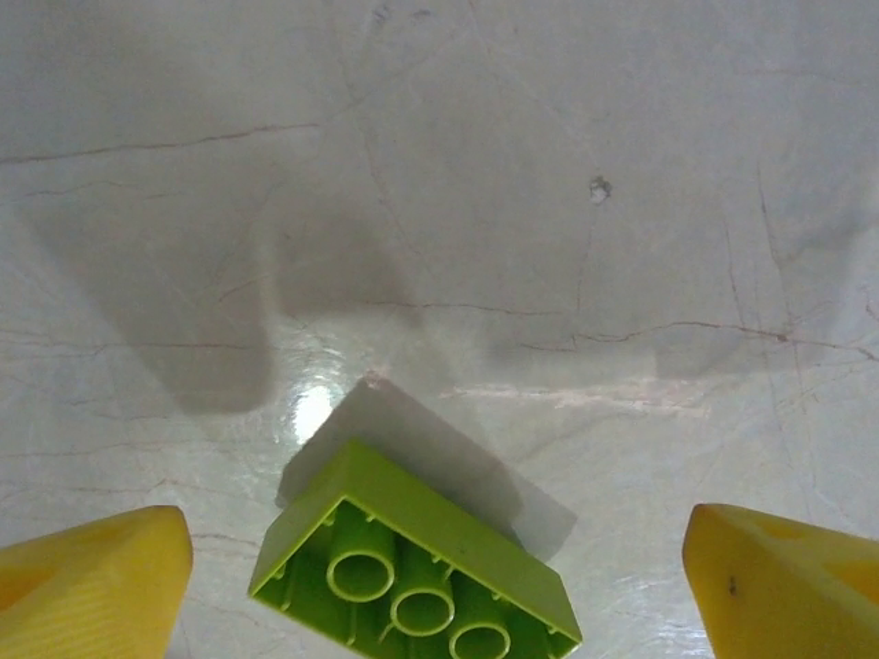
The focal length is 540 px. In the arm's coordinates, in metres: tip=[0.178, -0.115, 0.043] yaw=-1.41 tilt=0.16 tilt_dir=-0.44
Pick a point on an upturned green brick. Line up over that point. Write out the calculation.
Upturned green brick: pixel (412, 564)
Going straight down, the gripper lands at: (422, 447)
Gap right in the image: about -0.004 m
Gap up in the image: about -0.018 m
Image right, in the arm's axes = (cos(yaw), sin(yaw)) = (cos(-1.41), sin(-1.41)) = (0.160, -0.987)
Image up, in the arm's axes = (-sin(yaw), cos(yaw)) = (0.987, 0.160)
Move = gap right * image right + gap up * image up = -0.004 * (0.160, -0.987) + (-0.018) * (0.987, 0.160) = (-0.018, 0.001) m
Target = tip + move = (0.178, -0.115) + (-0.018, 0.001) = (0.160, -0.114) m
Distance to move = sqrt((-0.018)^2 + 0.001^2) = 0.018 m
Lined up before moving (within 0.02 m)? 0.018 < 0.02, so yes
